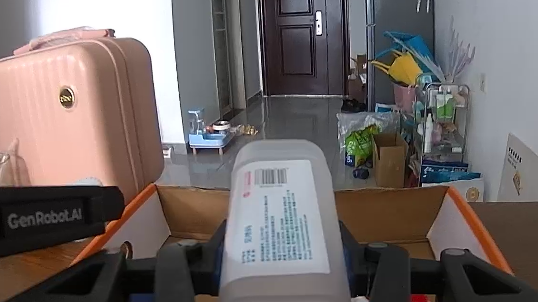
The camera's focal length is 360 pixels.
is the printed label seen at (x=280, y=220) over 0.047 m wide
No.
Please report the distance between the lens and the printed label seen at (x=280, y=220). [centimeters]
About 10.5 cm from the camera.
